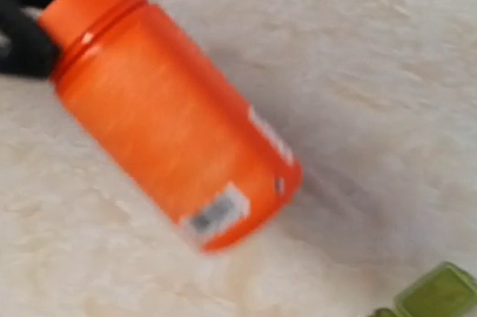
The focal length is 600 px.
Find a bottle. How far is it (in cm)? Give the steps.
Pixel: (134, 79)
Endpoints: (112, 156), (211, 63)
Size in pixels = √((211 - 112)² + (156 - 63)²) = 136 px
Real size ≈ 4.9 cm
Distance = focal length × real size / size in pixels = 600 × 4.9 / 136 = 21.6 cm
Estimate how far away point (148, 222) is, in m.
0.40
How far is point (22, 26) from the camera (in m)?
0.20
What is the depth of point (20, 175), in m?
0.48
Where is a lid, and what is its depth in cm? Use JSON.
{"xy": [447, 292], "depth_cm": 28.7}
